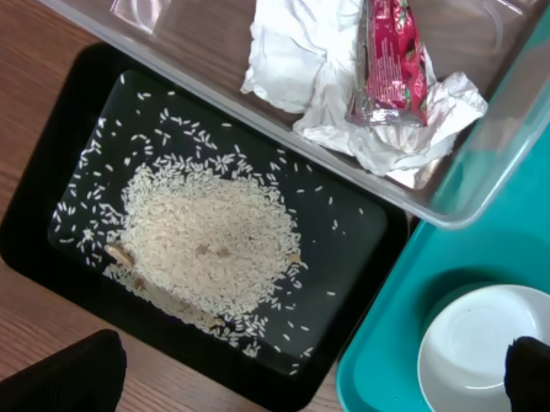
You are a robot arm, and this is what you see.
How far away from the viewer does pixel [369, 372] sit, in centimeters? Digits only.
32.6
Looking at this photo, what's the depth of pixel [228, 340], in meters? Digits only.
0.345
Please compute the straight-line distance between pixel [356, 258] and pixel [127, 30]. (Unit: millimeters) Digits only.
253
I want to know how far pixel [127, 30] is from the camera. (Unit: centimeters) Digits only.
32.1
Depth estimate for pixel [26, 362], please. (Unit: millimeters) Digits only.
378
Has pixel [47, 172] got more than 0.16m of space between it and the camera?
Yes
